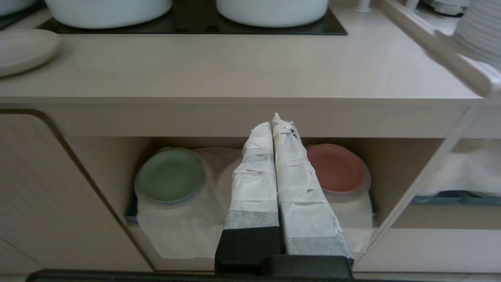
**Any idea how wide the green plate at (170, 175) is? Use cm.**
Approx. 19.3 cm.

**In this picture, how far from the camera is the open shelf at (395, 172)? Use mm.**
Approx. 696 mm.

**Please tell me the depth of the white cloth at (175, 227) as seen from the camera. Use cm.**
Approx. 76.5 cm.

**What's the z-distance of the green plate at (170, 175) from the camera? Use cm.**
Approx. 82.5 cm.

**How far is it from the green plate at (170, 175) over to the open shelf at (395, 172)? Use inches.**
Approx. 26.6 in.

